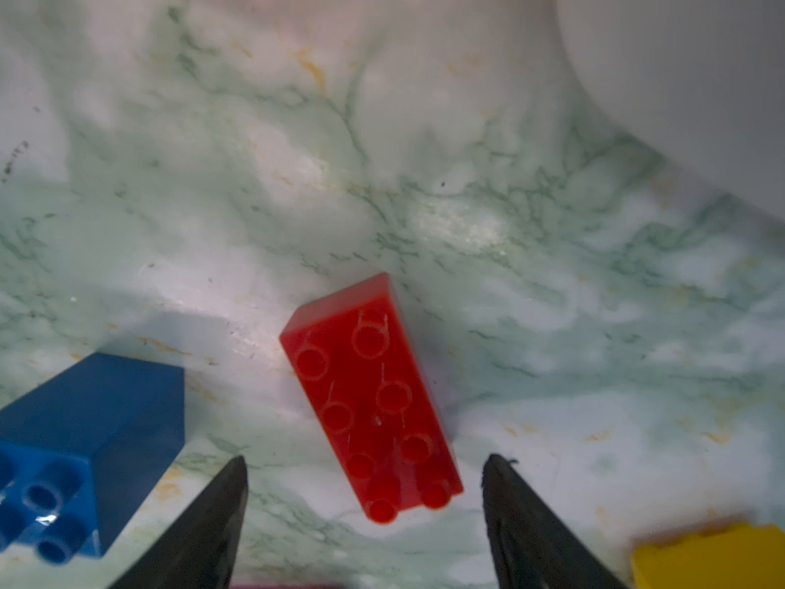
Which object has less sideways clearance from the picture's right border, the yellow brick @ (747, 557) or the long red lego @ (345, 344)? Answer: the yellow brick
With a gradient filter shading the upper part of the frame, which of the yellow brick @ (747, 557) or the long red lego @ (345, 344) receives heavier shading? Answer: the long red lego
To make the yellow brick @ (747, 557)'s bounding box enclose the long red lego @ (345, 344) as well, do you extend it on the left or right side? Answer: left
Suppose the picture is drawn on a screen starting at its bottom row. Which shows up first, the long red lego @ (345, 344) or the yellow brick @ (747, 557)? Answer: the yellow brick
